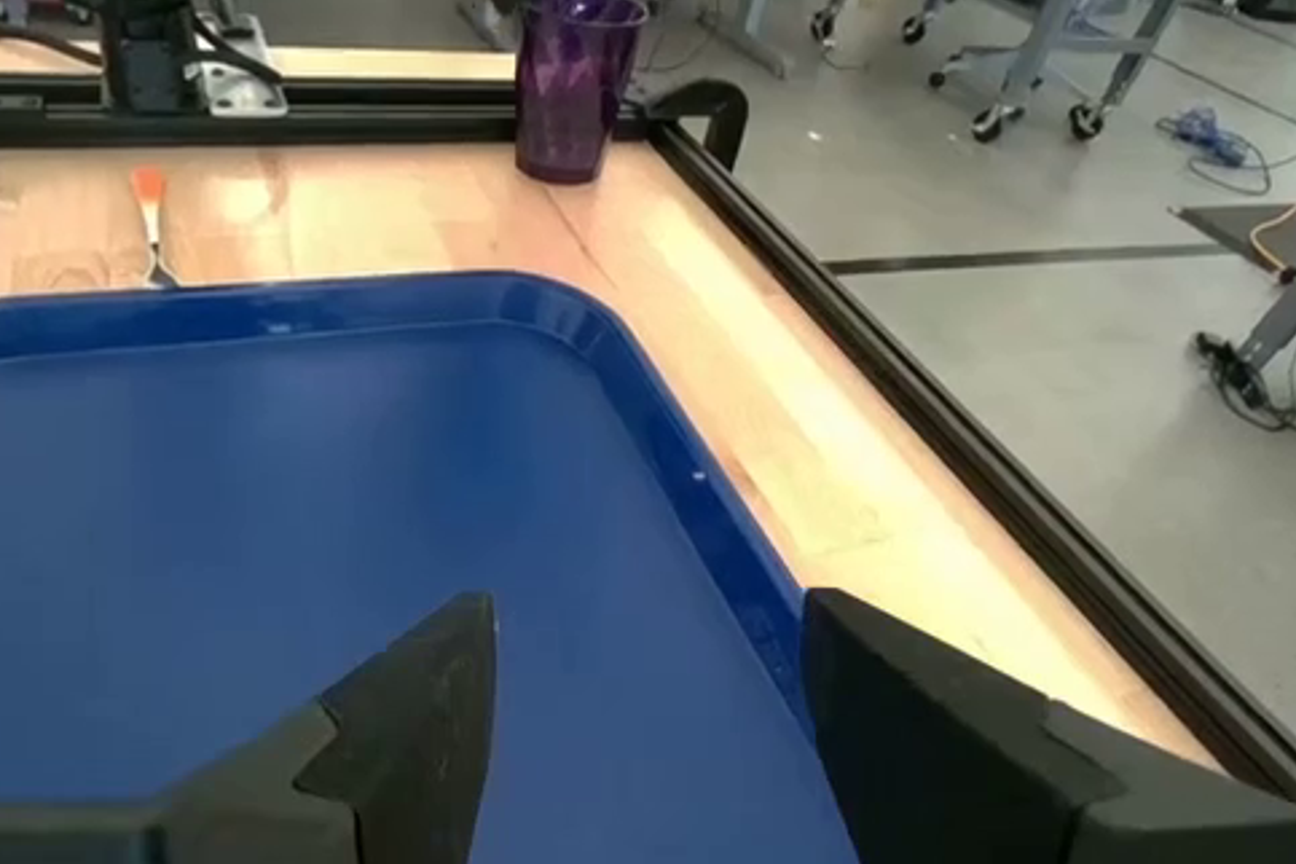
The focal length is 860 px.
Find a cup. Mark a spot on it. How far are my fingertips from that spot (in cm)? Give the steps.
Where the fingertips would meet: pixel (645, 620), depth ≈ 10.9 cm
Cup: pixel (562, 148), depth ≈ 59.1 cm
Forward = object depth - fingertip depth = 59.1 - 10.9 = 48.2 cm
Right of the fingertips ≈ -1.0 cm
Down from the fingertips ≈ -24.2 cm
Distance = √(forward² + right² + down²) = √(48.2² + (-1.0)² + (-24.2)²) = 53.9 cm
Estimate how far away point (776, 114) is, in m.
3.057
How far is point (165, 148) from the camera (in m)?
0.562
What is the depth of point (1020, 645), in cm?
36.8
